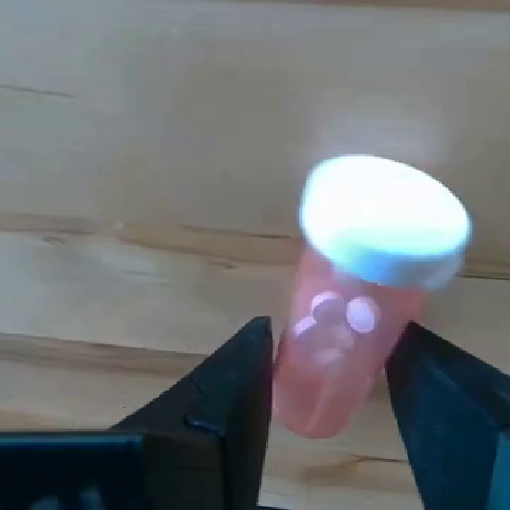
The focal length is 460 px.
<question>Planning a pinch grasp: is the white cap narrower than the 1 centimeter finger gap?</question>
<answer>no</answer>
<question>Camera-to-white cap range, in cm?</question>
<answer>The z-distance from the camera to the white cap is 7.9 centimeters.</answer>
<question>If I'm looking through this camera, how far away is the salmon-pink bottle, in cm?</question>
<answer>The salmon-pink bottle is at a depth of 9.0 centimeters.</answer>
